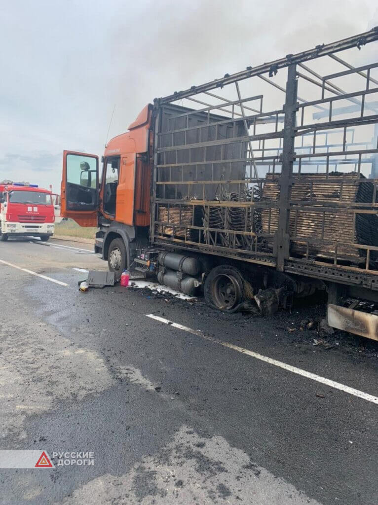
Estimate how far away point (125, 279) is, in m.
7.56
